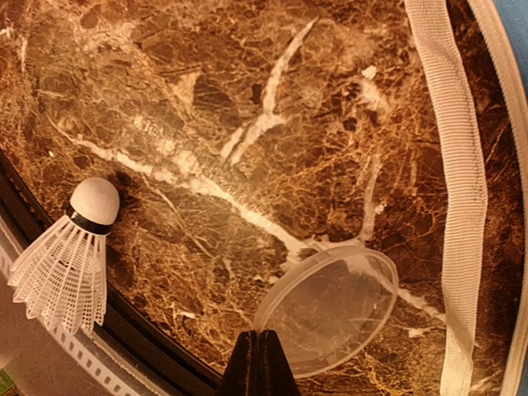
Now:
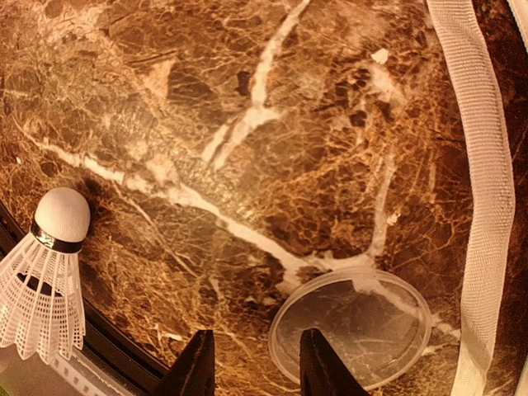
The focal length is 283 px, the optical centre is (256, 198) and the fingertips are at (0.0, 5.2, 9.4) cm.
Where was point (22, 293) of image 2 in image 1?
[54, 269]
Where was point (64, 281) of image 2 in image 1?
[93, 260]
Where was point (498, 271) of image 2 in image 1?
[475, 259]
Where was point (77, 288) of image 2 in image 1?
[103, 268]
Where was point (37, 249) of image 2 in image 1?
[71, 230]
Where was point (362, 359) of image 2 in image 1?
[356, 337]
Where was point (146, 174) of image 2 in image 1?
[172, 167]
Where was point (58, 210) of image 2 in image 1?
[94, 196]
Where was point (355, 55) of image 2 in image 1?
[348, 72]
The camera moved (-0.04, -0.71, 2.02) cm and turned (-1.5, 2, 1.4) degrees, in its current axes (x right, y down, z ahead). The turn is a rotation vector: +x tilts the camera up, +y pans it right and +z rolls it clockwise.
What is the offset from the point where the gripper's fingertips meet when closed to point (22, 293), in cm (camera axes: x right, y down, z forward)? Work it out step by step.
In image 1: (54, 269)
Lens distortion: too large to triangulate
Depth by eye: about 9.0 cm
Right of the camera: about -10.3 cm
Down from the camera: about 4.2 cm
Offset = (right, down, depth) - fingertips = (-10.3, 4.2, 9.0) - (0.0, 5.2, 9.4) = (-10.3, -1.0, -0.4) cm
Between the fingers? no
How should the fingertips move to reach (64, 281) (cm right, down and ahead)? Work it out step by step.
In image 1: (93, 260)
Lens distortion: too large to triangulate
Depth by eye: about 10.3 cm
Right of the camera: about -8.6 cm
Down from the camera: about 3.7 cm
Offset = (right, down, depth) - fingertips = (-8.6, 3.7, 10.3) - (0.0, 5.2, 9.4) = (-8.6, -1.5, 0.9) cm
Between the fingers? no
